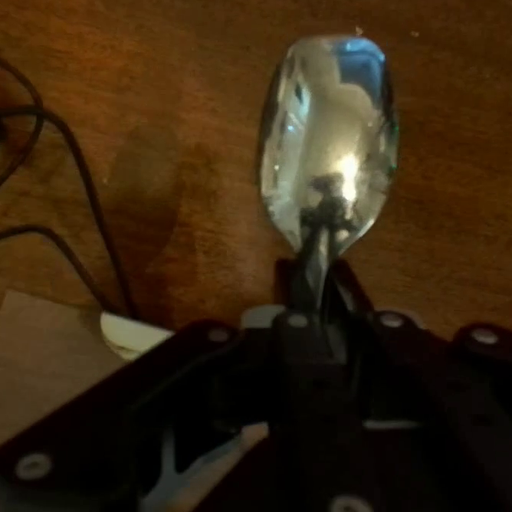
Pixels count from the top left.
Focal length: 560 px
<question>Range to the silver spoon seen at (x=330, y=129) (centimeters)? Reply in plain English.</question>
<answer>It's roughly 15.2 cm from the lens.</answer>
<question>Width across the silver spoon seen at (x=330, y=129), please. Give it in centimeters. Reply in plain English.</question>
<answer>About 3.7 cm, judging by the image.</answer>
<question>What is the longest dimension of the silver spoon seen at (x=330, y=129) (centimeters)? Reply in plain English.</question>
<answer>About 6.7 cm, I think.</answer>
